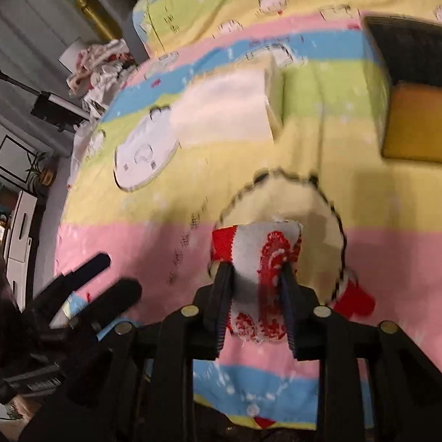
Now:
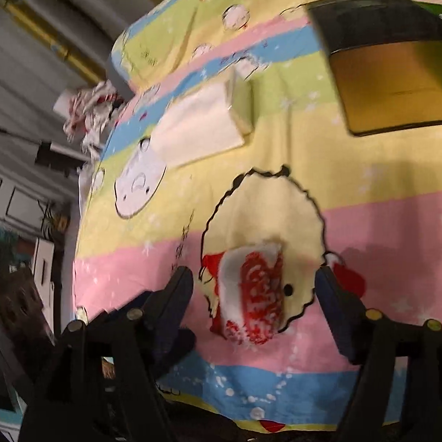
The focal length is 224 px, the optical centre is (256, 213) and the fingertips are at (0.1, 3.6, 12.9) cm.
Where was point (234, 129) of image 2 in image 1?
[265, 122]
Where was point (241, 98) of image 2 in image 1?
[275, 91]
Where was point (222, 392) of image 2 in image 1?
[223, 388]
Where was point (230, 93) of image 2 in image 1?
[268, 84]
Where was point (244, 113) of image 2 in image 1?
[276, 108]
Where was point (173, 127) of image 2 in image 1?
[196, 105]
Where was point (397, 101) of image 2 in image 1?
[433, 140]
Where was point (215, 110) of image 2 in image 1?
[249, 98]
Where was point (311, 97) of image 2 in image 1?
[346, 108]
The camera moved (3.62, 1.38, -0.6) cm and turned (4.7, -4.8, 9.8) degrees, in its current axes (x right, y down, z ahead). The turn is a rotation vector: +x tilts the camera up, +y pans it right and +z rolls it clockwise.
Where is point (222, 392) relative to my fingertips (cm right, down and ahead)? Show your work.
Same point in image 1: (223, 388)
Lens distortion: too large to triangulate
Depth: about 13.5 cm
Right of the camera: about -2.7 cm
Down from the camera: about 14.3 cm
From the fingertips = (right, down, depth) - fingertips = (-2.7, 14.3, 13.5) - (0.1, 3.6, 12.9) = (-2.8, 10.7, 0.6) cm
Would the fingertips close on that exact spot? no
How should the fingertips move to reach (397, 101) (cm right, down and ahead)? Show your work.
Same point in image 1: (433, 140)
Lens distortion: too large to triangulate
Depth: about 13.5 cm
Right of the camera: about 11.2 cm
Down from the camera: about -8.9 cm
From the fingertips = (right, down, depth) - fingertips = (11.2, -8.9, 13.5) - (0.1, 3.6, 12.9) = (11.1, -12.5, 0.6) cm
Would the fingertips close on that exact spot? no
